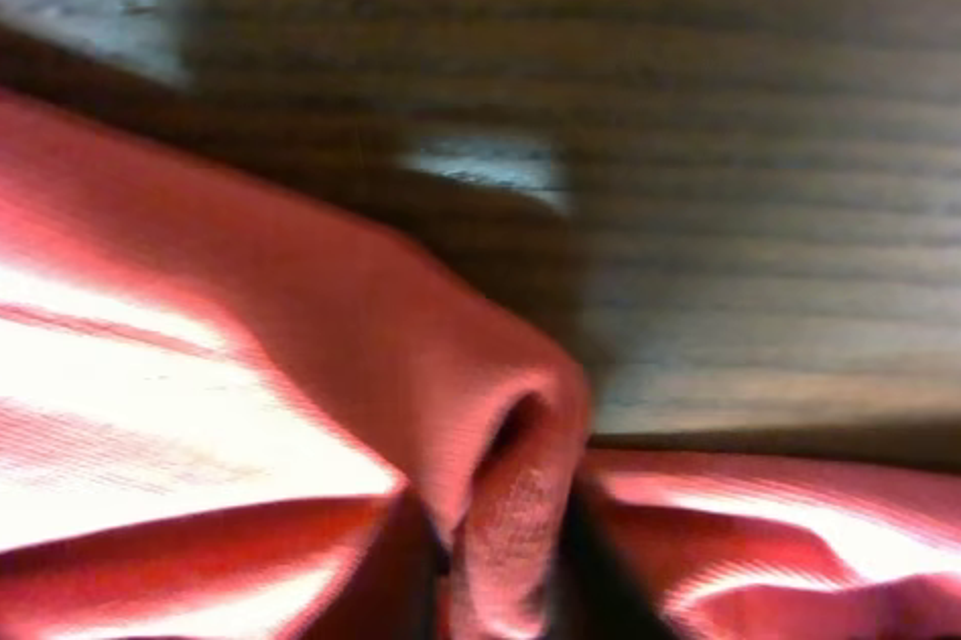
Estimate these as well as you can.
**What is the Euclidean distance from the gripper fingertips to the red fabric near (x=181, y=387)? A rough figure will do. Reply in plain English.**
Roughly 4cm.

